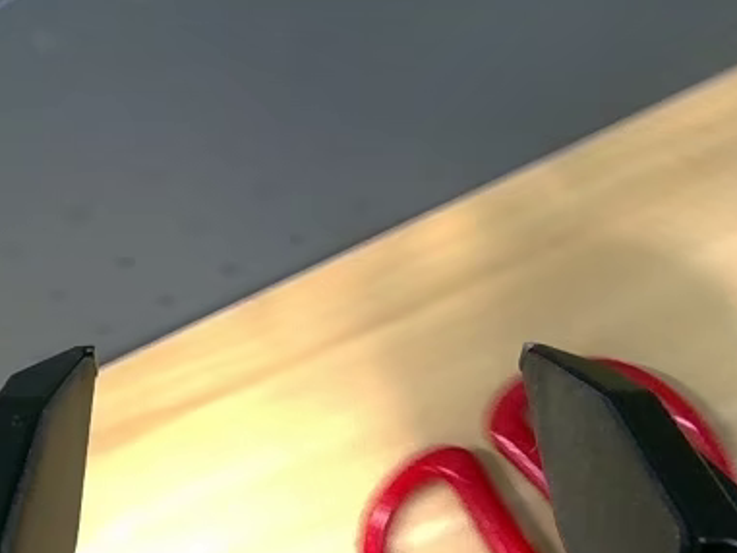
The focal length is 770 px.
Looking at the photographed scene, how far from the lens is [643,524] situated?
0.305 ft

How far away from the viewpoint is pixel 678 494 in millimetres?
89

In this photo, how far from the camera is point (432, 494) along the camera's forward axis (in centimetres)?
21.3

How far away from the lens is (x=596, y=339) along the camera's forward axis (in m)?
0.22

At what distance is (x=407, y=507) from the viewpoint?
0.21 metres

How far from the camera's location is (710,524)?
85mm
